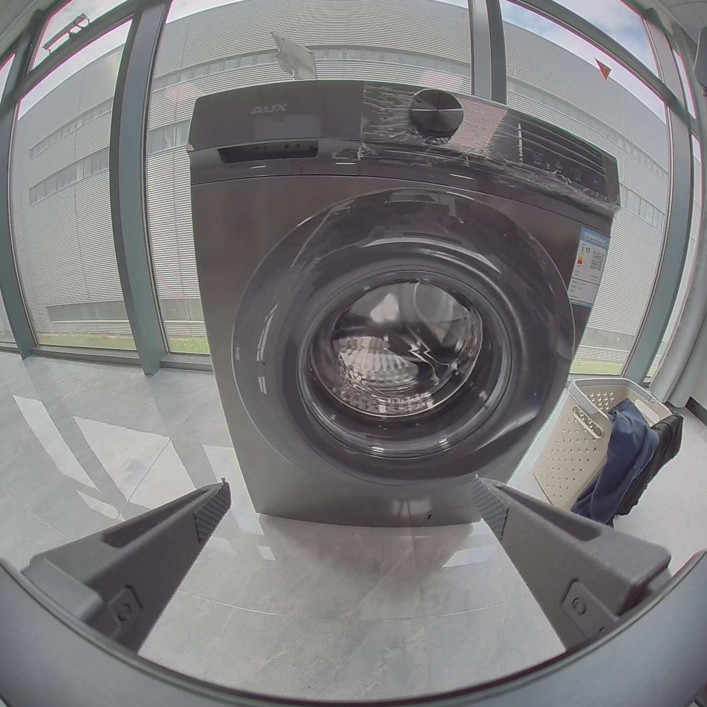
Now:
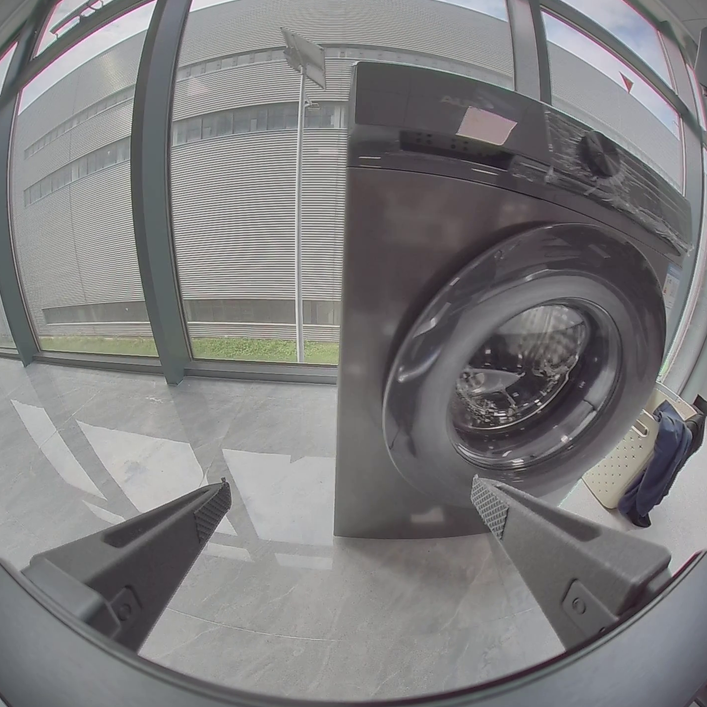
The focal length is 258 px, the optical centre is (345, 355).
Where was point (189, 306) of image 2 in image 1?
[166, 304]
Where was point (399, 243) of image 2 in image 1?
[232, 241]
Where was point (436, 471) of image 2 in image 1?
[310, 451]
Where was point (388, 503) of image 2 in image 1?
[289, 483]
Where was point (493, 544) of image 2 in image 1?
[417, 540]
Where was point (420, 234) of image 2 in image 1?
[247, 231]
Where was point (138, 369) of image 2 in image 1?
[120, 361]
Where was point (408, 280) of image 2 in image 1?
[244, 271]
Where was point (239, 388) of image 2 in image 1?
[207, 379]
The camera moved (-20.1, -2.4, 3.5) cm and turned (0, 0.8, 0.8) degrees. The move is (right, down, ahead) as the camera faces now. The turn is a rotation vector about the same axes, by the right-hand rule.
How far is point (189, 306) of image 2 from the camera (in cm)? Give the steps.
Same point in image 1: (166, 304)
Lens distortion: too large to triangulate
Estimated depth ~ 107.0 cm
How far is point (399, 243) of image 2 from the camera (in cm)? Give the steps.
Same point in image 1: (232, 241)
Lens distortion: too large to triangulate
Estimated depth ~ 25.1 cm
